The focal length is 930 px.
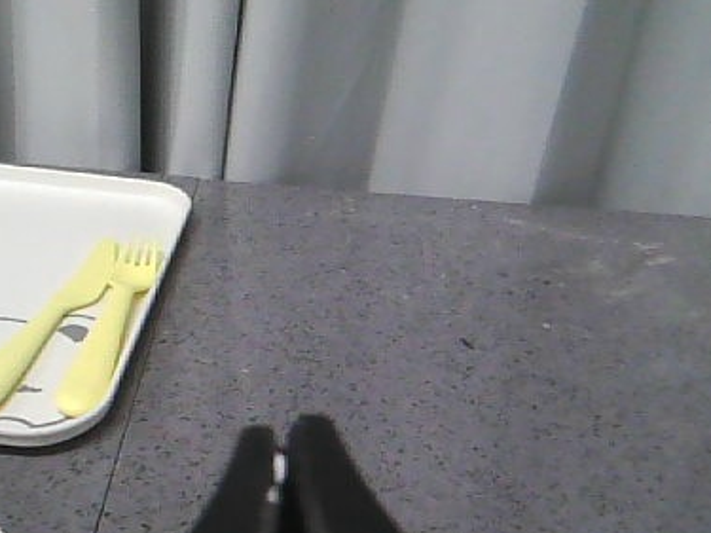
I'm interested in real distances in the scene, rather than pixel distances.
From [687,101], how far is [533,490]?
38.3cm

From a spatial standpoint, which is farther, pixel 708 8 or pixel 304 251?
pixel 708 8

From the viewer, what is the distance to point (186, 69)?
0.64 metres

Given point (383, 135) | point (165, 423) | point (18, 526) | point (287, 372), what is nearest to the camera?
point (18, 526)

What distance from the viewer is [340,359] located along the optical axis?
48.6 centimetres

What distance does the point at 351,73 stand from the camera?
67.1 cm

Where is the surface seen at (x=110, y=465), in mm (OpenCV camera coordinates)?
(-105, 85, 396)

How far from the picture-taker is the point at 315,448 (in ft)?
0.34

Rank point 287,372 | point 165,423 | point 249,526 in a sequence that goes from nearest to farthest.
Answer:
point 249,526, point 165,423, point 287,372

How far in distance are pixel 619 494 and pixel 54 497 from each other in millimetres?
241

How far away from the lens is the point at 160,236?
1.869ft

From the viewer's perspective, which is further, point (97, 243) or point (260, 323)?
point (97, 243)

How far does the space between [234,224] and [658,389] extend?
0.27 m

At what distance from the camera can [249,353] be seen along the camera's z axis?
18.91 inches

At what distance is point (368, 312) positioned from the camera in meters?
0.53

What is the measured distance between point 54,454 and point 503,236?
34.5 centimetres

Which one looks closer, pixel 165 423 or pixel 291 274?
pixel 165 423

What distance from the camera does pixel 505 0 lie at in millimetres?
634

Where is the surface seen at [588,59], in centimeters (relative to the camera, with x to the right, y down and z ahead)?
(16.0, -14.3, 65.9)

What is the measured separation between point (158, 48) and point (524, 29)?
0.25 m

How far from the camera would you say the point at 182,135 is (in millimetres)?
662

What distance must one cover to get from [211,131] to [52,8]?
13.6 centimetres

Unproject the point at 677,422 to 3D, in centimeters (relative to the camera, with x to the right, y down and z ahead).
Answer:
(15.6, 7.5, 47.6)
